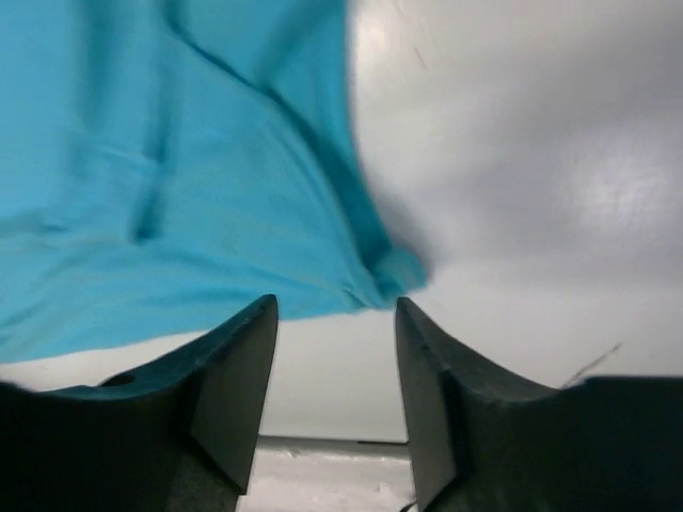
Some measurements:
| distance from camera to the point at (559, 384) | 9.7 inches |
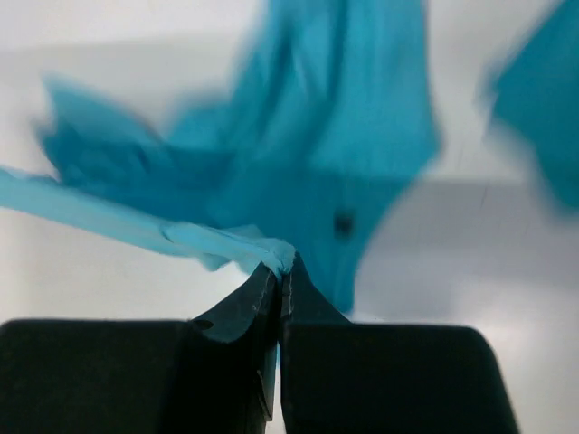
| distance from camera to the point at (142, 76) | 15.7 inches |
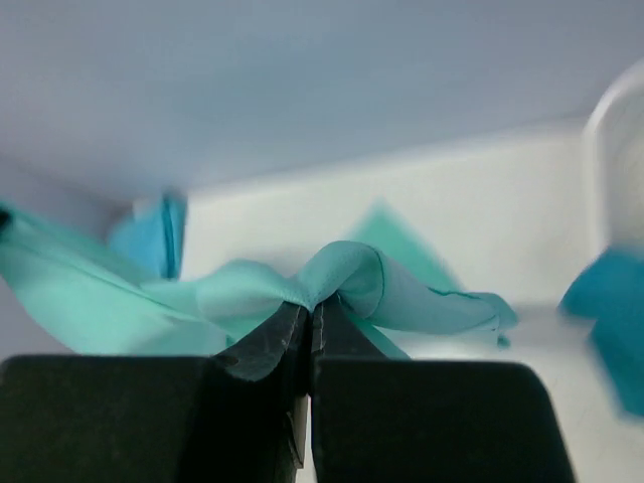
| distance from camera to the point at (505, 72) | 15.9 inches |
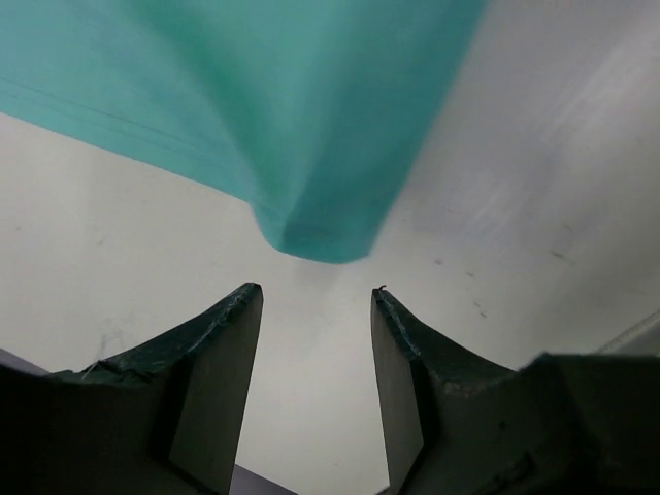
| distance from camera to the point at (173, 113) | 6.8 inches |
